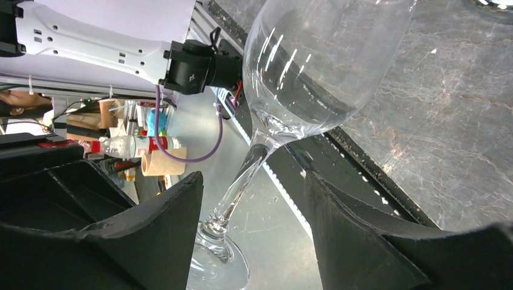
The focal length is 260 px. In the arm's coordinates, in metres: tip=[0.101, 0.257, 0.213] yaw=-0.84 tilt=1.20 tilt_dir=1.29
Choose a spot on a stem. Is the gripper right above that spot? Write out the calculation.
Stem: at (264, 145)
Going straight down, the gripper lands at: (412, 165)
Gap right in the image ~ 0.005 m (as if seen from straight overhead; perspective puts the point's pixel left of the landing spot)
Gap up in the image ~ 0.017 m
Image right, in the arm's axes = (cos(yaw), sin(yaw)) = (cos(-0.84), sin(-0.84)) = (0.667, -0.745)
Image up, in the arm's axes = (-sin(yaw), cos(yaw)) = (0.745, 0.667)
Move = gap right * image right + gap up * image up = 0.005 * (0.667, -0.745) + 0.017 * (0.745, 0.667) = (0.016, 0.008) m
Target = tip + move = (0.101, 0.257) + (0.016, 0.008) = (0.117, 0.265) m
Length of the move = sqrt(0.016**2 + 0.008**2) = 0.018 m
Lined up (within 0.02 m)? 0.018 < 0.02, so yes
